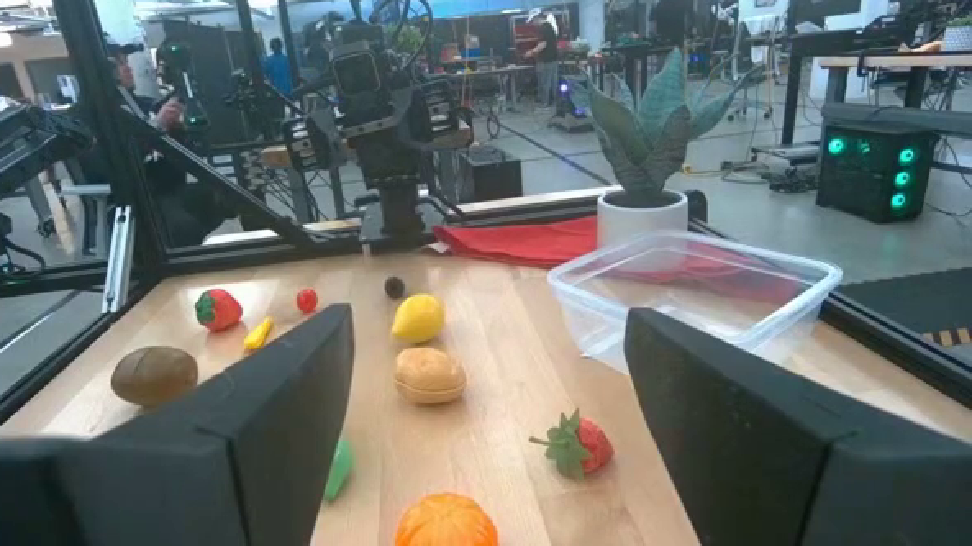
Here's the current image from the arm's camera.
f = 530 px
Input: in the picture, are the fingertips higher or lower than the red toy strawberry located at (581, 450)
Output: The fingertips are higher in the picture.
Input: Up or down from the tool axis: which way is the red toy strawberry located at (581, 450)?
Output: Move the gripper down.
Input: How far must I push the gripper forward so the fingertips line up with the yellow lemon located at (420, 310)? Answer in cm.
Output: 34.1 centimetres.
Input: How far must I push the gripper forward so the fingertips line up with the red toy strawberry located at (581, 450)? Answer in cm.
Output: 15.9 centimetres.
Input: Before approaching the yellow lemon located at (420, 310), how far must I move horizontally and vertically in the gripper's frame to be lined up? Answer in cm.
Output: Move 3.5 centimetres left and 17.2 centimetres down.
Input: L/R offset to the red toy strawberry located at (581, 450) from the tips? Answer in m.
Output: About 0.071 metres right, I think.
